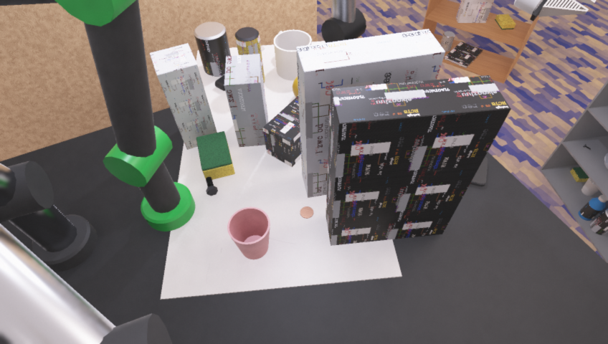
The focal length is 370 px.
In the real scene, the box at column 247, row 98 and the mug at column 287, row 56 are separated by 23.5 cm, point to point.
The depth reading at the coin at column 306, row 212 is 68.4 cm.
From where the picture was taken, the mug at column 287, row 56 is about 87.1 cm away.
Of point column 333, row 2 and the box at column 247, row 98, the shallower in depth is the box at column 247, row 98.
